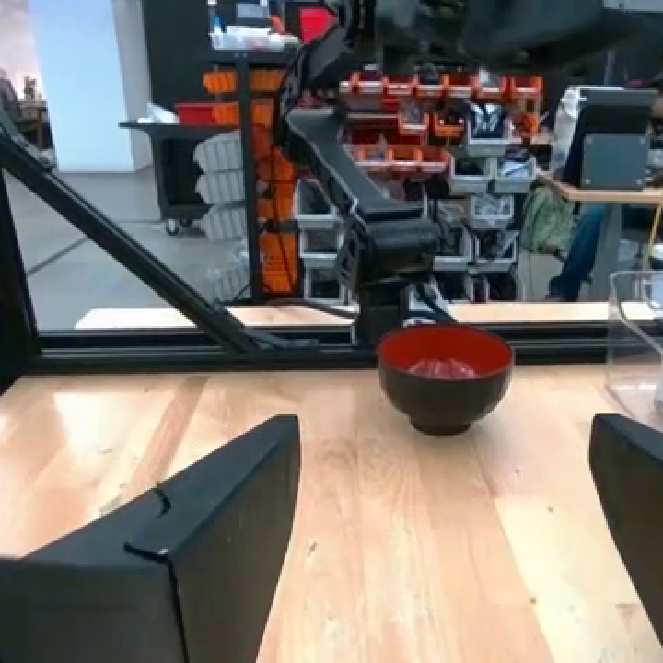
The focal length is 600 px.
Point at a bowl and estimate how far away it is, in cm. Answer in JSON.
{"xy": [446, 361], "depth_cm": 53.7}
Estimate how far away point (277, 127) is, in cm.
72.1
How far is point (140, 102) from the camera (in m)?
4.653
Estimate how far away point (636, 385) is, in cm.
55.4
